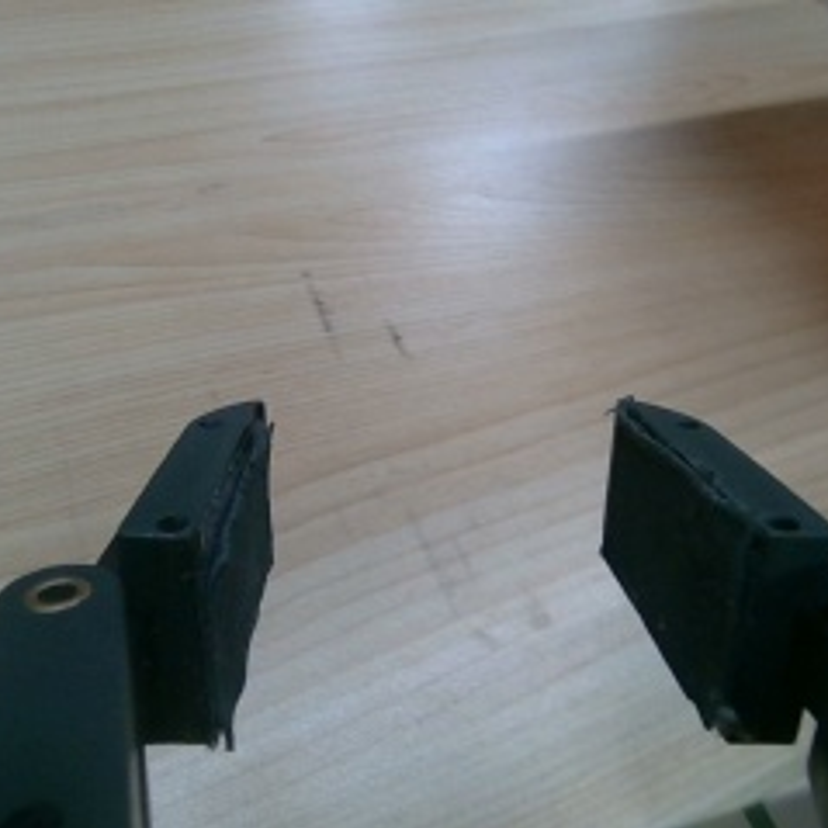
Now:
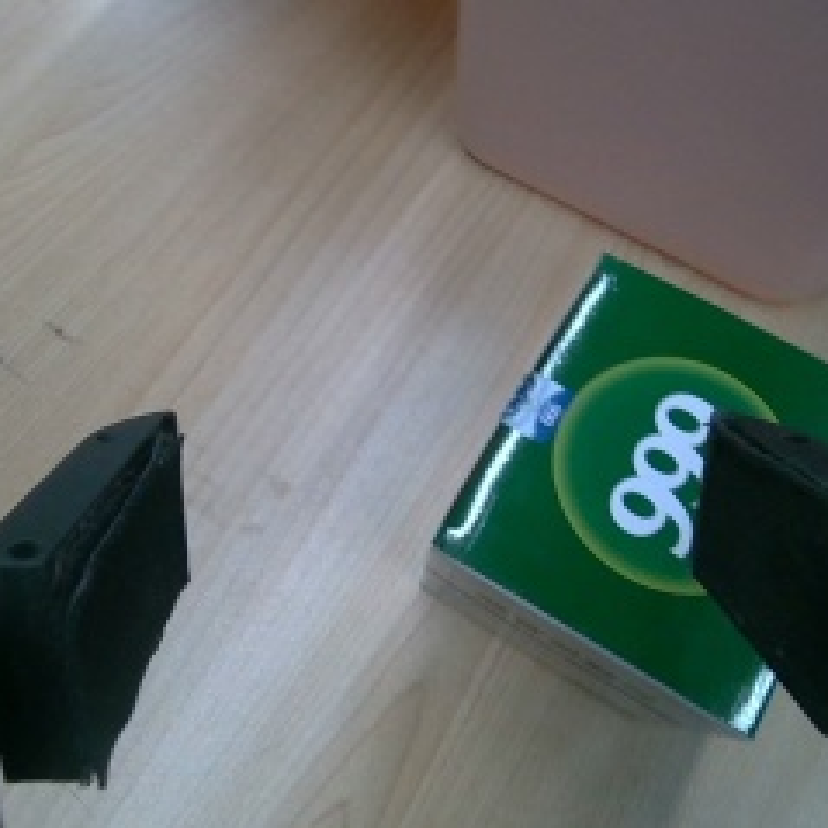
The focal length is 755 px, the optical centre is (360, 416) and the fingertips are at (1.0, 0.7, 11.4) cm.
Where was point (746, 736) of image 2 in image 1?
out of view
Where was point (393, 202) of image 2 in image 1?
[785, 424]
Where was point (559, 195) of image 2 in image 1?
out of view
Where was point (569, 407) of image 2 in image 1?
out of view
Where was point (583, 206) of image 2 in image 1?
out of view
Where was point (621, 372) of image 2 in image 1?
out of view
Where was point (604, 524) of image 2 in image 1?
out of view
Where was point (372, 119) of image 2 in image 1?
[793, 343]
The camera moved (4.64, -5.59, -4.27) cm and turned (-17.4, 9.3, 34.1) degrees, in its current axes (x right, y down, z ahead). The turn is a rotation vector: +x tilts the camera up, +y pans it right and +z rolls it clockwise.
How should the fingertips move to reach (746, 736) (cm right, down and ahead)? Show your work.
Same point in image 1: out of view, so can't triangulate
Depth by eye ≈ 15.2 cm
Right of the camera = (x − centre x) × depth ÷ focal length = (746 − 360) × 15.2 ÷ 755 = 7.8 cm
Down from the camera = (y − centre y) × depth ÷ focal length = (736 − 416) × 15.2 ÷ 755 = 6.4 cm
Offset = (right, down, depth) − fingertips = (7.8, 6.4, 15.2) − (1.0, 0.7, 11.4) = (6.8, 5.7, 3.8) cm
If I closed now, would that point be between the fingertips? no
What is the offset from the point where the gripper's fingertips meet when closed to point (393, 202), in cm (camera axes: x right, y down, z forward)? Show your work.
Same point in image 1: (785, 424)
Lens distortion: small
With the camera's turn undone = (785, 424) rotated by (17.4, -9.3, -34.1) degrees = (536, -5)
Shift in y = -5 − 202 = -207 px
Pixels from centre = -5 − 416 = -421 px
Depth = (focal length × move down − pixels from centre × move ahead) ÷ shift = (755 × (-5.59) − (-421) × (-4.27)) ÷ (-207) = (-4220.45 − 1797.67) ÷ (-207) = -6018.12 ÷ (-207) = 29.1 cm
Right of the camera = (x − centre x) × depth ÷ focal length = (393 − 360) × 29.1 ÷ 755 = 1.3 cm
Down from the camera = (y − centre y) × depth ÷ focal length = (202 − 416) × 29.1 ÷ 755 = -8.2 cm
Offset = (right, down, depth) − fingertips = (1.3, -8.2, 29.1) − (1.0, 0.7, 11.4) = (0.3, -8.9, 17.7) cm
If I closed now, would that point be between the fingertips? no
